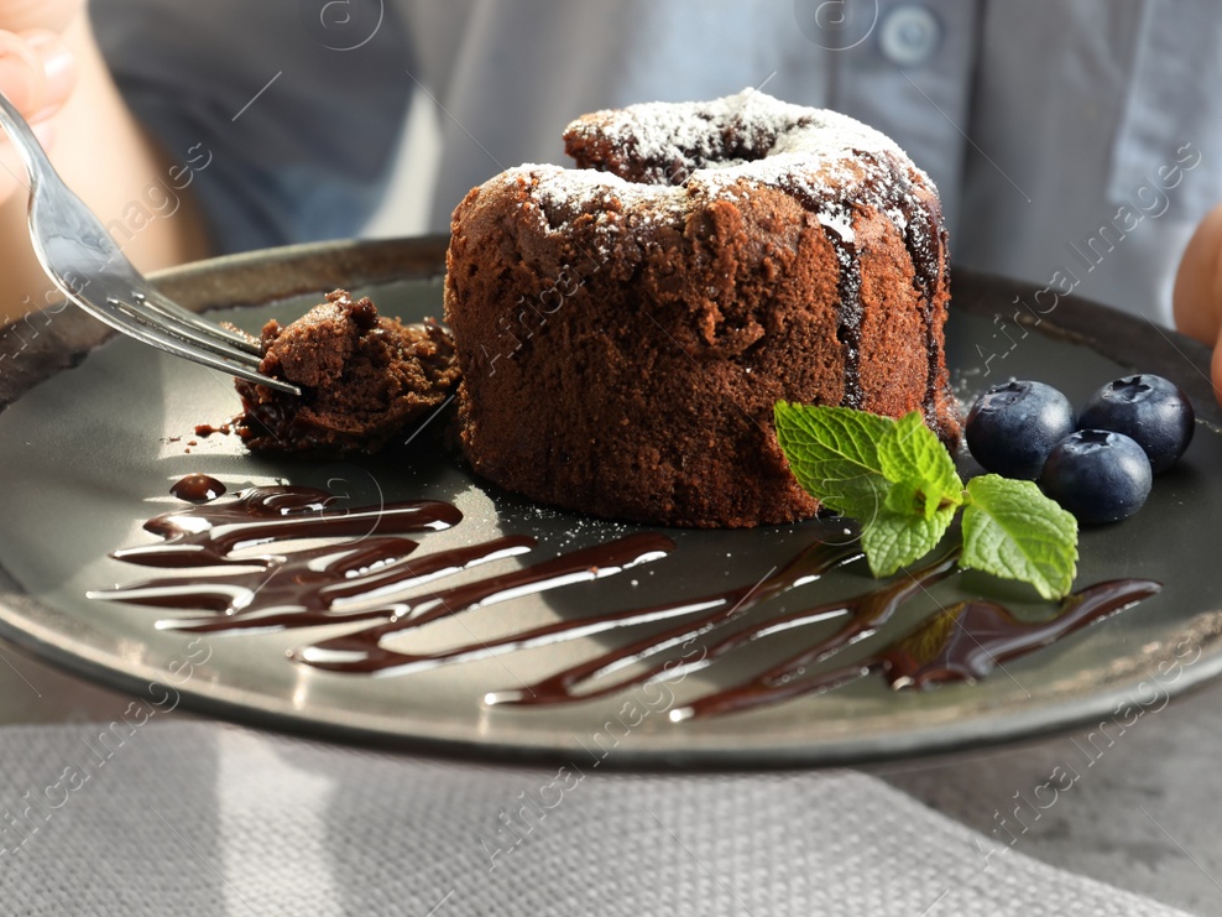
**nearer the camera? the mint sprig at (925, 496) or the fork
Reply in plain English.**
Measured from the camera, the closer of the mint sprig at (925, 496) and the fork is the mint sprig.

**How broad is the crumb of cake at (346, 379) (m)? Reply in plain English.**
In reality, the crumb of cake at (346, 379) is 0.035 m wide.

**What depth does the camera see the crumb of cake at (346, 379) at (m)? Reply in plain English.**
The distance from the camera to the crumb of cake at (346, 379) is 0.344 m.

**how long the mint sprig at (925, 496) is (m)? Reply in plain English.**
The overall length of the mint sprig at (925, 496) works out to 0.046 m.

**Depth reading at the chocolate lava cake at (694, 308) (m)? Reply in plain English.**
The chocolate lava cake at (694, 308) lies at roughly 0.331 m from the camera.

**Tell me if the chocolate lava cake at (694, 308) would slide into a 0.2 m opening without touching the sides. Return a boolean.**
True

